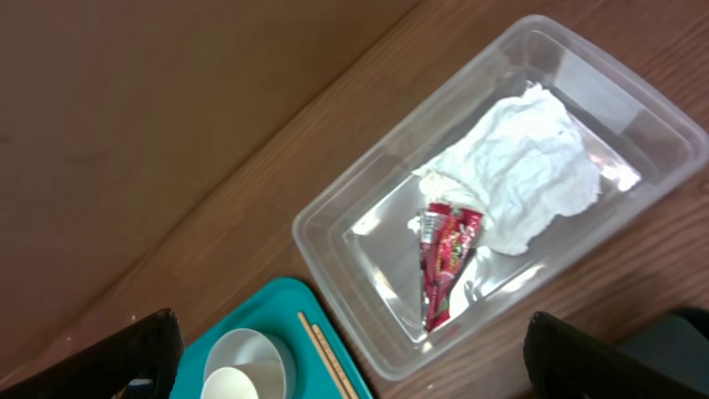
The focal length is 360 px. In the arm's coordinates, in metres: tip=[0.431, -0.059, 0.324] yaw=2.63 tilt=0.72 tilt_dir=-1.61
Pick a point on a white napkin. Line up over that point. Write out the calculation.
White napkin: at (515, 172)
Spot straight below the gripper: (465, 285)
Offset right in the image ≈ 0.060 m
Offset up in the image ≈ 0.116 m
Image right, in the arm's axes = (cos(yaw), sin(yaw)) = (cos(2.63), sin(2.63)) = (-0.872, 0.490)
Image up, in the arm's axes = (-sin(yaw), cos(yaw)) = (-0.490, -0.872)
Move = offset right × image right + offset up × image up = 0.060 × (-0.872, 0.490) + 0.116 × (-0.490, -0.872) = (-0.109, -0.072) m
Target = tip + move = (0.431, -0.059) + (-0.109, -0.072) = (0.322, -0.131) m
Distance to move = √((-0.109)² + (-0.072)²) = 0.131 m
Lined up already (within 0.02 m)? 0.131 ≥ 0.02, so no
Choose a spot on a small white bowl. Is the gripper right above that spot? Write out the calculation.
Small white bowl: at (247, 347)
Spot straight below the gripper: (465, 285)
Offset right in the image ≈ -0.282 m
Offset up in the image ≈ -0.086 m
Image right, in the arm's axes = (cos(yaw), sin(yaw)) = (cos(2.63), sin(2.63)) = (-0.872, 0.490)
Image up, in the arm's axes = (-sin(yaw), cos(yaw)) = (-0.490, -0.872)
Move = offset right × image right + offset up × image up = -0.282 × (-0.872, 0.490) + (-0.086) × (-0.490, -0.872) = (0.288, -0.063) m
Target = tip + move = (0.431, -0.059) + (0.288, -0.063) = (0.719, -0.122) m
Distance to move = √(0.288² + (-0.063)²) = 0.295 m
Lined up (within 0.02 m)? 0.295 ≥ 0.02, so no
